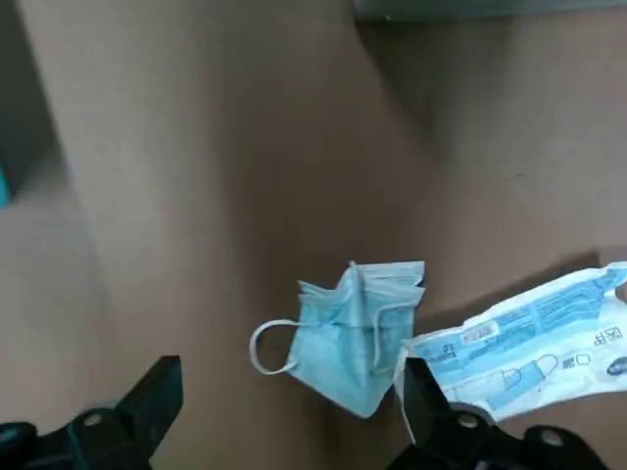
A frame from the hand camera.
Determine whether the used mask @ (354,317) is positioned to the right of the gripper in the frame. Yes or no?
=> yes
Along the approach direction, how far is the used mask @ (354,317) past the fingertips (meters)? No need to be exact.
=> 0.13 meters
